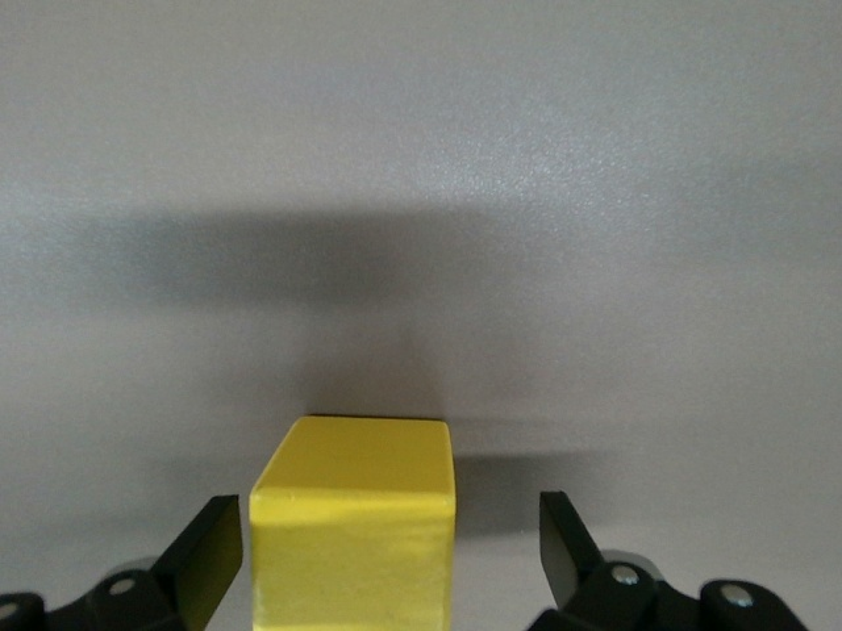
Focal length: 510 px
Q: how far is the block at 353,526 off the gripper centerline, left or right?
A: Left 6 millimeters.
